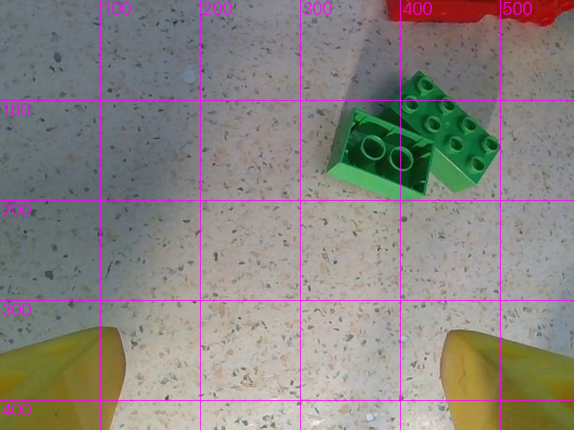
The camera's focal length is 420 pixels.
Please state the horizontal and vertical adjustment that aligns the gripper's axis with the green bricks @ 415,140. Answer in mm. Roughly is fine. 69 right and 1 up
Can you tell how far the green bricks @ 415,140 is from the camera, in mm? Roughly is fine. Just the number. 218
